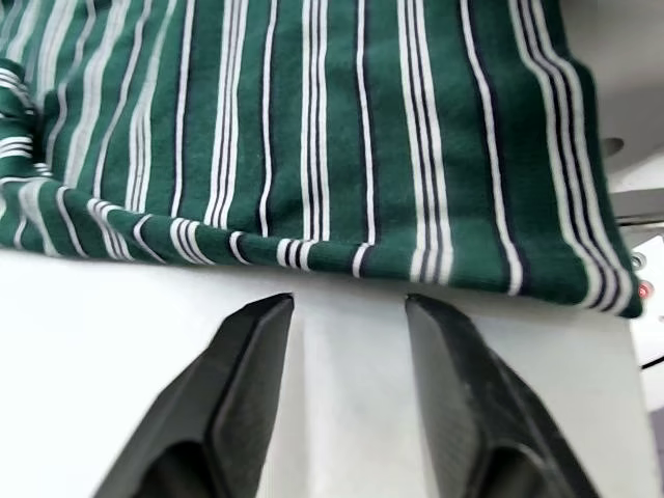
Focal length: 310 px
Input: How far from the camera would you say the spot at pixel (500, 29) is? Answer in a sentence.
Output: The range from the camera to the spot at pixel (500, 29) is 10.1 cm.
Input: How far from the camera would you say the spot at pixel (321, 468) is? Answer in a sentence.
Output: From where the picture was taken, the spot at pixel (321, 468) is about 10.3 cm away.
Input: Say the depth of the spot at pixel (556, 224). Answer in a sentence.
Output: From the lens, the spot at pixel (556, 224) is about 9.4 cm away.
Input: How far is it from the spot at pixel (522, 83) over to the spot at pixel (556, 224)? Answer in a sentence.
Output: The real-world distance between the spot at pixel (522, 83) and the spot at pixel (556, 224) is approximately 4.5 cm.
Input: between the spot at pixel (156, 177) and the spot at pixel (570, 291) which is further from camera
Answer in a sentence.
Output: As for the spot at pixel (156, 177) and the spot at pixel (570, 291), the farther away is the spot at pixel (156, 177).
Input: Where along the depth axis is the spot at pixel (522, 83), counting from the camera? Answer in a sentence.
Output: The camera is separated from the spot at pixel (522, 83) by 9.7 cm.
Input: Can you tell how far the spot at pixel (264, 233) is from the camera? Answer in a sentence.
Output: The distance from the camera to the spot at pixel (264, 233) is 11.9 cm.
